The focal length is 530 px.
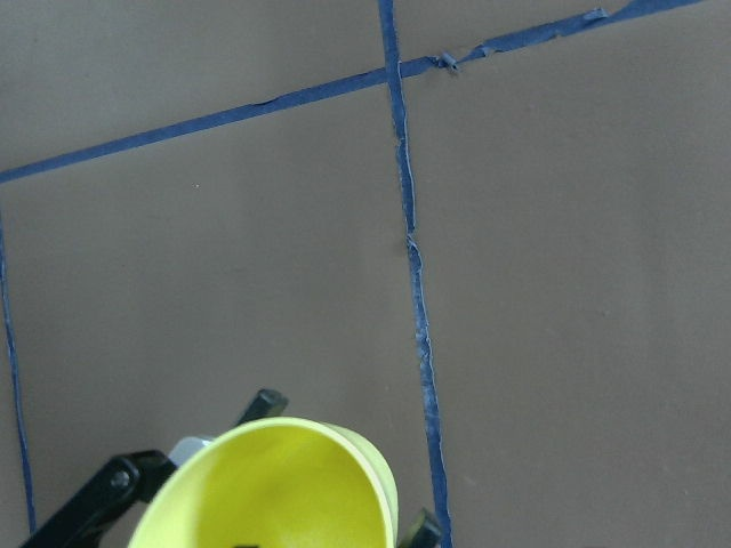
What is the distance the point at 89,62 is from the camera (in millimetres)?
441

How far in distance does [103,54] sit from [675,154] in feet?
1.409

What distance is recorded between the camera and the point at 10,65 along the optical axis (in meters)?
0.478

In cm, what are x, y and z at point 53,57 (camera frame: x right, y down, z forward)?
(-27.3, -18.7, 45.7)

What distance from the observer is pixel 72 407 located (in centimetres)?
47.0

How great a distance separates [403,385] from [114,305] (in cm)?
25.9

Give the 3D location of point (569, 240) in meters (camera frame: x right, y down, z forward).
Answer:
(0.118, -0.019, 0.308)

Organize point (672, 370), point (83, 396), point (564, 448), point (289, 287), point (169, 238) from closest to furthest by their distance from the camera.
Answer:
1. point (672, 370)
2. point (564, 448)
3. point (289, 287)
4. point (169, 238)
5. point (83, 396)

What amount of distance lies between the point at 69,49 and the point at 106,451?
0.347m

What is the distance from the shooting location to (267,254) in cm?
38.6

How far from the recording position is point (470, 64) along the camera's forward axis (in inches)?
12.76

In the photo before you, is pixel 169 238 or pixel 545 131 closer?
pixel 545 131

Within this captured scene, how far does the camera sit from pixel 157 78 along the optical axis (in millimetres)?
415

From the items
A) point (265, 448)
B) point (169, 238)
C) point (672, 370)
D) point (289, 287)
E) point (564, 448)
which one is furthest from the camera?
point (169, 238)

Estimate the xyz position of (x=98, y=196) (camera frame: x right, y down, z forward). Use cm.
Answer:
(-22.6, -6.4, 44.5)

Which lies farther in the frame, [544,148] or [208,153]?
[208,153]

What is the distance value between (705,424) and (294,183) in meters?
0.291

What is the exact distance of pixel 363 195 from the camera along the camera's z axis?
0.355m

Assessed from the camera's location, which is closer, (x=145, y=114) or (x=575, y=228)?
(x=575, y=228)

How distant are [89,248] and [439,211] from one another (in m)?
0.307

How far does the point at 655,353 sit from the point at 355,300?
0.183 metres

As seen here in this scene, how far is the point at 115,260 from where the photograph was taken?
1.449 ft

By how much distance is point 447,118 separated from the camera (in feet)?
1.086
